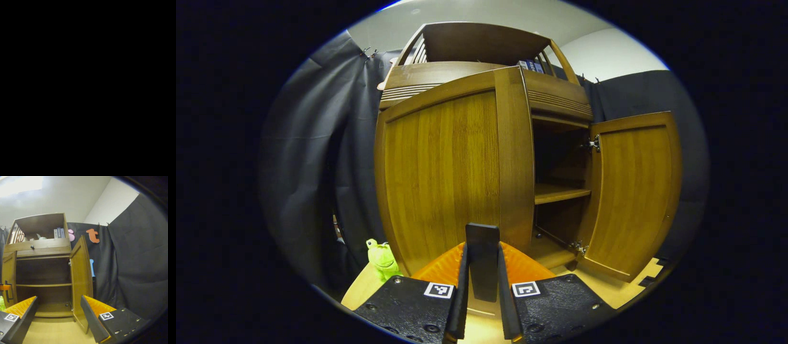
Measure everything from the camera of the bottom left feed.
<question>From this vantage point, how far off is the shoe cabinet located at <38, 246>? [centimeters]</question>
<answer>50.6 cm</answer>
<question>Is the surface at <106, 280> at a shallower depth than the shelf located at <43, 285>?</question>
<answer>no</answer>
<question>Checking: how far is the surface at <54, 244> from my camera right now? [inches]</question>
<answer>22.0 in</answer>
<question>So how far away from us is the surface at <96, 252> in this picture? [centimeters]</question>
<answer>116.9 cm</answer>
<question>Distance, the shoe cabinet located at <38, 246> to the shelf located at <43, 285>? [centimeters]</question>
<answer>32.2 cm</answer>
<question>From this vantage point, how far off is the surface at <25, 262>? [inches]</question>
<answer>21.6 in</answer>
